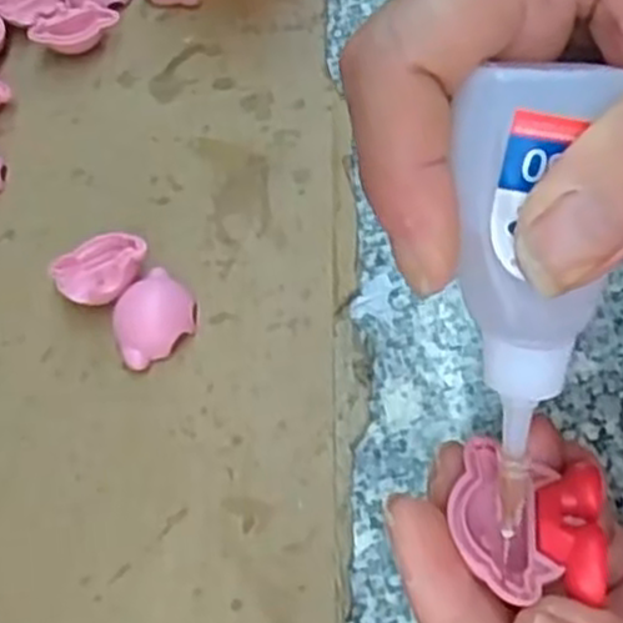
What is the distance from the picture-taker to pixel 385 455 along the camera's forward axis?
295mm

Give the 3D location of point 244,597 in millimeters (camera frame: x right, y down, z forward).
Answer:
(-18, 79, 279)

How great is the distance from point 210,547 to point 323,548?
1.33 inches

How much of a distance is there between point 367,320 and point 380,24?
0.175m

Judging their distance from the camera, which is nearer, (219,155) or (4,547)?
(4,547)

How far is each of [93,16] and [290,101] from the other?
10.3cm

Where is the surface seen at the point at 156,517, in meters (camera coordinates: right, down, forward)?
(-0.046, 0.060, 0.295)

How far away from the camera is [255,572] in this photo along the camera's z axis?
282 mm

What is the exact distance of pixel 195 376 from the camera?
0.316m

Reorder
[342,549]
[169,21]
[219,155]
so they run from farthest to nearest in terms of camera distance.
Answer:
[169,21], [219,155], [342,549]

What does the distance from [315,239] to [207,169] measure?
0.190 feet

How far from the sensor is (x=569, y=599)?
199mm

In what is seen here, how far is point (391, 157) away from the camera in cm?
15.4

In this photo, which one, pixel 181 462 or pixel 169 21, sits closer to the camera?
pixel 181 462

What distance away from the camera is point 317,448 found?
0.976 feet

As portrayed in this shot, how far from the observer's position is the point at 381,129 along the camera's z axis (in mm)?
153

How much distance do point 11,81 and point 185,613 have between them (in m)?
0.247

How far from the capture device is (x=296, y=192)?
1.148 feet

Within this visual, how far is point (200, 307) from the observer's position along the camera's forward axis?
32.8cm

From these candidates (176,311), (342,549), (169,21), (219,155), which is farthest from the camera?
(169,21)

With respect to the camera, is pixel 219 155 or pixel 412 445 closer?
pixel 412 445

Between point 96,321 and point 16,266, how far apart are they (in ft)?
0.147

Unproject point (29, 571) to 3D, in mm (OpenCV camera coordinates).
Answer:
(-82, 74, 293)
